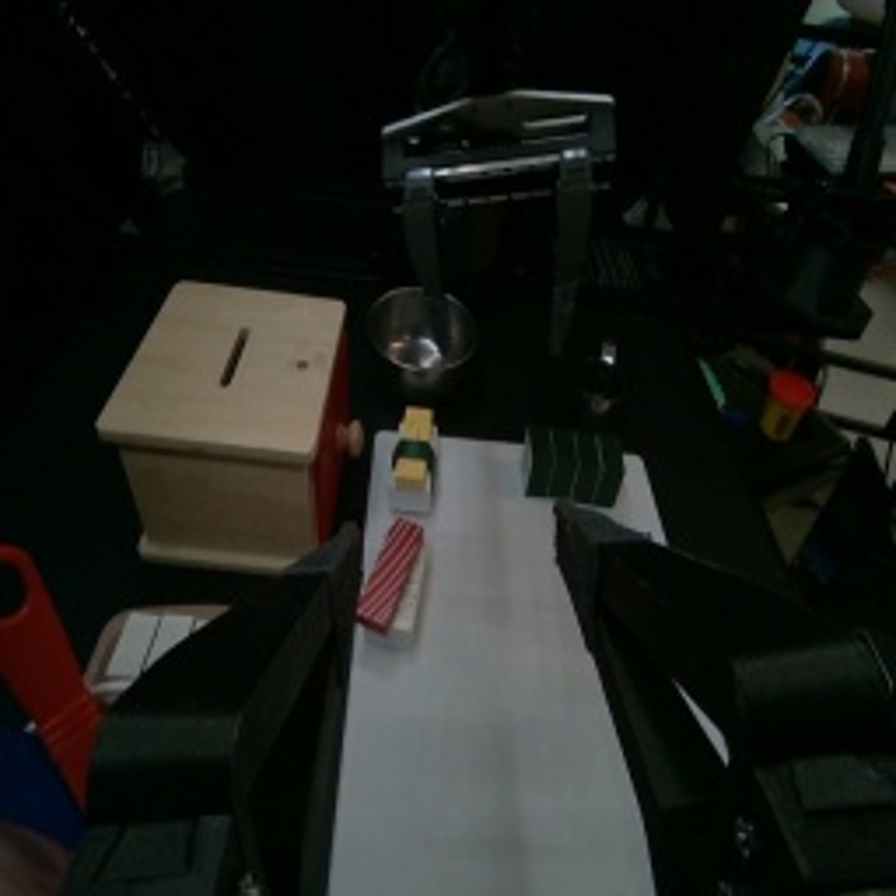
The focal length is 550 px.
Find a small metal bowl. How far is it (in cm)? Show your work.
Location: (425, 344)
Endpoints: (372, 343), (474, 343)
Size in pixels = 474 - 372 = 102 px
Real size ~ 10.8 cm
Depth = focal length * real size / size in pixels = 550 * 10.8 / 102 = 58.2 cm
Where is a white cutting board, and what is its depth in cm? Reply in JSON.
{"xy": [484, 757], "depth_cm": 36.0}
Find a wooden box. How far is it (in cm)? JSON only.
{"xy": [229, 421], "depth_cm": 37.0}
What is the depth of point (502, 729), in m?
0.372
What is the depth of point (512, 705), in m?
0.383
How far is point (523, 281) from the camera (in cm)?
70.7
